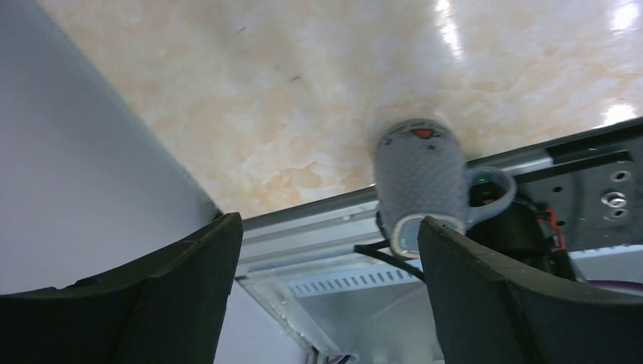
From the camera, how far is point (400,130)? Looking through the camera, point (400,130) is about 243 mm away.
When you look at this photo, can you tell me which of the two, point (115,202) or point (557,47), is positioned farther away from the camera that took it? Between point (115,202) and point (557,47), the more distant from the lens is point (115,202).
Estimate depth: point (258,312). From the viewpoint of this photo, point (258,312) is 446 mm away.
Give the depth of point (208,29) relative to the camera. The image puts point (208,29) at a depth of 226 mm.
